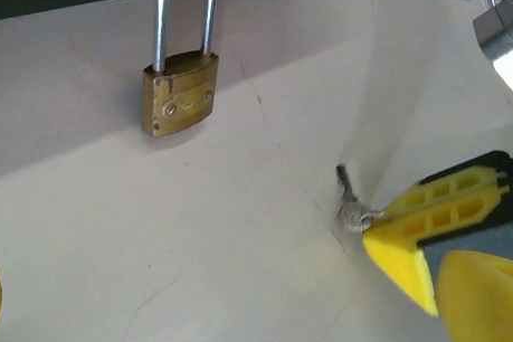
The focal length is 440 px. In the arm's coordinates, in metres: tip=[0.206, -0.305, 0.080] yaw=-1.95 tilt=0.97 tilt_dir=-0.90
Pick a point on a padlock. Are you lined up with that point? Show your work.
Padlock: pixel (178, 82)
Going straight down, the gripper lands at: (101, 275)
Error right in the image ≈ 0.012 m
Error up in the image ≈ 0.062 m
Image right, in the arm's axes = (cos(yaw), sin(yaw)) = (cos(-1.95), sin(-1.95)) = (-0.370, -0.929)
Image up, in the arm's axes = (-sin(yaw), cos(yaw)) = (0.929, -0.370)
Move = error right · image right + error up · image up = 0.012 · (-0.370, -0.929) + 0.062 · (0.929, -0.370) = (0.053, -0.034) m
Target = tip + move = (0.206, -0.305) + (0.053, -0.034) = (0.259, -0.339) m
Length of the move = √(0.053² + (-0.034)²) = 0.063 m
Lined up (within 0.02 m)? 0.063 ≥ 0.02, so no
